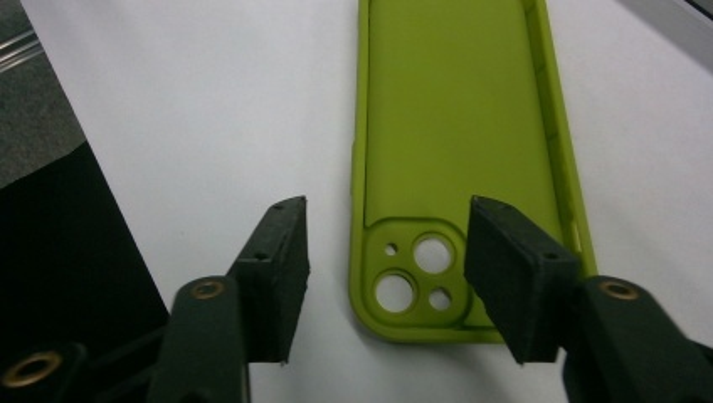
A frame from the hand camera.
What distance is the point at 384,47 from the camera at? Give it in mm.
Around 155 mm
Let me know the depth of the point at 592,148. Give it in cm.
Around 13.8 cm
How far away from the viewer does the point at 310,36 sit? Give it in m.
Around 0.160 m
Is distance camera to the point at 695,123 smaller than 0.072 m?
No
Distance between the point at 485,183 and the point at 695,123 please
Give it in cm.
Around 8.8 cm
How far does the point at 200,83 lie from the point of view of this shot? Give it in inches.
Around 6.0 in
